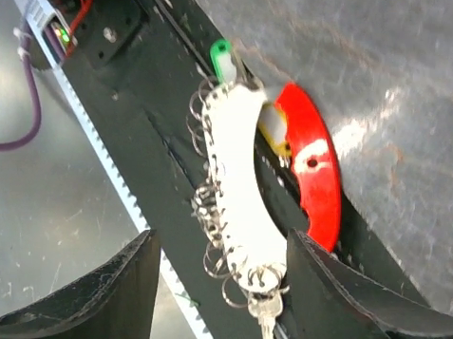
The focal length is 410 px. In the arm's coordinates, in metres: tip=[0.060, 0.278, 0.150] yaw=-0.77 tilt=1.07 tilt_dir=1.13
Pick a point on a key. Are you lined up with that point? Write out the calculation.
Key: pixel (264, 309)
Spot straight below the gripper: (331, 235)
Error right in the picture ≈ -0.047 m
Error up in the picture ≈ -0.049 m
Picture right, in the arm's axes = (cos(yaw), sin(yaw)) = (cos(-0.77), sin(-0.77)) = (0.718, -0.696)
Picture up, in the arm's axes = (-sin(yaw), cos(yaw)) = (0.696, 0.718)
Move = error right × picture right + error up × picture up = -0.047 × (0.718, -0.696) + (-0.049) × (0.696, 0.718) = (-0.068, -0.002) m
Target = tip + move = (0.060, 0.278) + (-0.068, -0.002) = (-0.008, 0.276) m
Distance to move = √((-0.068)² + (-0.002)²) = 0.068 m
Lined up (within 0.02 m)? 0.068 ≥ 0.02, so no
